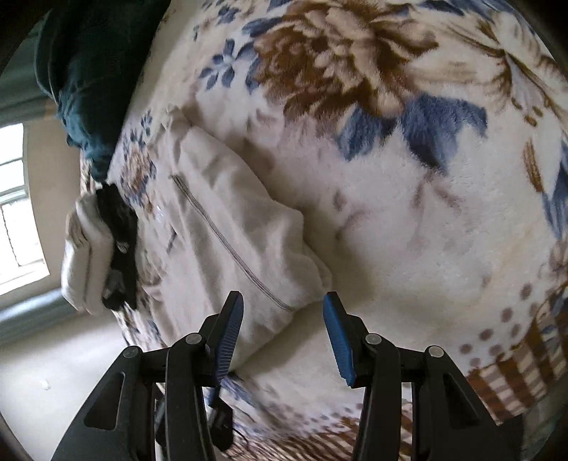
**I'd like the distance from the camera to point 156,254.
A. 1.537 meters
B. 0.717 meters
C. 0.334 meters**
C

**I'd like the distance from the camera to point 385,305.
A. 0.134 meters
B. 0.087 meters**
A

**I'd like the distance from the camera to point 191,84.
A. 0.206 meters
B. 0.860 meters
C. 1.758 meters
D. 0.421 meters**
A

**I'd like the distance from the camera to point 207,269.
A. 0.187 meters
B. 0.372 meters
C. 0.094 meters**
A

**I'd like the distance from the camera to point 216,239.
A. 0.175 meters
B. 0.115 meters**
A

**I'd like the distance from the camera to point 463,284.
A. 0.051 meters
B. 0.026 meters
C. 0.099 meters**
C

